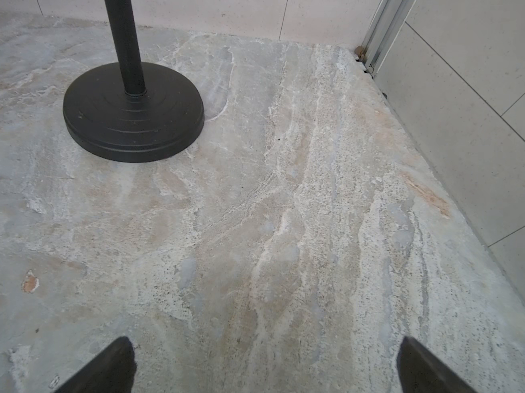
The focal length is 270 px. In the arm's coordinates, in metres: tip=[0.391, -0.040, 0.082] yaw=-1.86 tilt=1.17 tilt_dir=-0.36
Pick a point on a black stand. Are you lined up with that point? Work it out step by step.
Black stand: at (133, 119)
Where the gripper would land if lowered vertically: (239, 381)
Offset right in the picture ≈ -0.100 m
Offset up in the picture ≈ 0.161 m
Picture right, in the arm's axes = (cos(yaw), sin(yaw)) = (cos(-1.86), sin(-1.86)) = (-0.285, -0.958)
Picture up, in the arm's axes = (-sin(yaw), cos(yaw)) = (0.958, -0.285)
Move = offset right * picture right + offset up * picture up = -0.100 * (-0.285, -0.958) + 0.161 * (0.958, -0.285) = (0.183, 0.050) m
Target = tip + move = (0.391, -0.040) + (0.183, 0.050) = (0.574, 0.010) m
Distance to move = sqrt(0.183^2 + 0.050^2) = 0.190 m
Lined up (within 0.02 m)? 0.190 >= 0.02, so no
